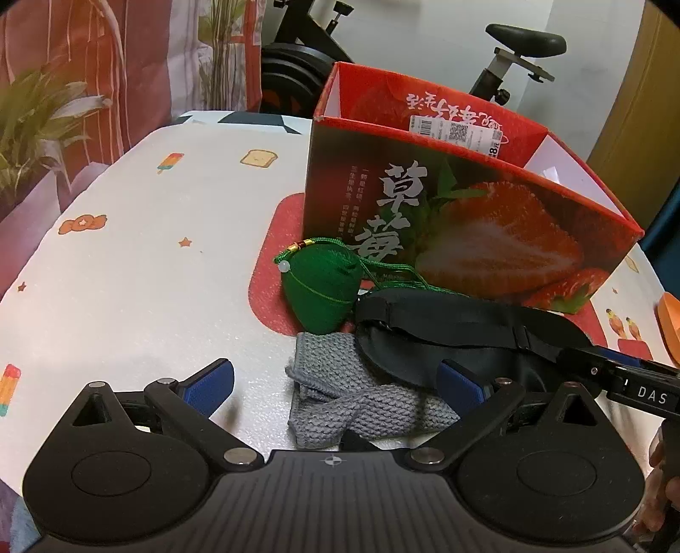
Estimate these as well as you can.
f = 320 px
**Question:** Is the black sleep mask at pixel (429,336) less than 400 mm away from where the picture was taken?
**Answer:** Yes.

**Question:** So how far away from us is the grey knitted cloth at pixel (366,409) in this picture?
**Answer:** Looks like 164 mm.

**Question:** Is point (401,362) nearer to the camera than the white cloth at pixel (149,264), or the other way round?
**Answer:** Point (401,362) is closest.

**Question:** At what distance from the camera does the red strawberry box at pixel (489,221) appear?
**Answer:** The depth is 204 mm.

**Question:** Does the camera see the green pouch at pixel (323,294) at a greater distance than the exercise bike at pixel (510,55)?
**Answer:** No.

